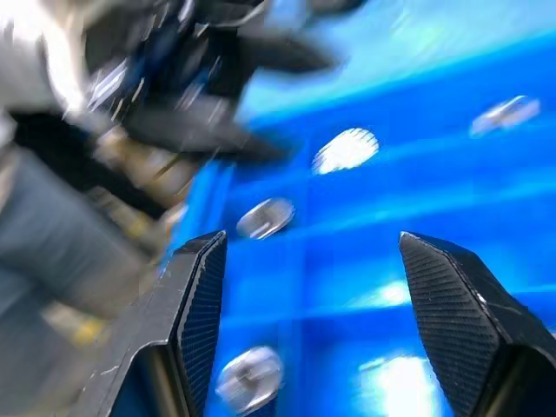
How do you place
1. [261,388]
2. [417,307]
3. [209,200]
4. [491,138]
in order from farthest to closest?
[209,200]
[491,138]
[261,388]
[417,307]

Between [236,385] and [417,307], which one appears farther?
[236,385]

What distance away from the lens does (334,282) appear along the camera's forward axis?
18.8 cm

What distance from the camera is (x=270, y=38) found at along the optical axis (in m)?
0.147

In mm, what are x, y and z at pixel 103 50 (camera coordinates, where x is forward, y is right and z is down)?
(128, -65, -62)

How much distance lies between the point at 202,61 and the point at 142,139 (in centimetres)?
4.8

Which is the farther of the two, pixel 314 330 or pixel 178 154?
pixel 314 330

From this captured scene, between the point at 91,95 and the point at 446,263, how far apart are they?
0.135 metres

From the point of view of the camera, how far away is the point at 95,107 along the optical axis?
13.3cm

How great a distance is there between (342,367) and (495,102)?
7.48 inches

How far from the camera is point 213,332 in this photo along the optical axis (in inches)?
3.21

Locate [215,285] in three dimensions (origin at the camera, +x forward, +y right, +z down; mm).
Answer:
(85, -15, 19)

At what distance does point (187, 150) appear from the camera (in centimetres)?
12.7

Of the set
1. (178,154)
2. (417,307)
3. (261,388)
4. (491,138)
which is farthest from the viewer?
(491,138)

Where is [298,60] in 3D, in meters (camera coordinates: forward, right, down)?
(0.149, 0.011, -0.067)

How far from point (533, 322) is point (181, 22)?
0.156 m

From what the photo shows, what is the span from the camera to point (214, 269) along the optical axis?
85 millimetres

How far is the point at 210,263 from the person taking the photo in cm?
8.3

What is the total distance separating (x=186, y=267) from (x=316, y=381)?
0.112 meters

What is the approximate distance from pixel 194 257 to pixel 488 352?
62mm

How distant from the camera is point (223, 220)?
0.770 ft

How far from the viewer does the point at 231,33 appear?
0.151 metres

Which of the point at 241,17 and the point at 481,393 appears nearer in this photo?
the point at 481,393
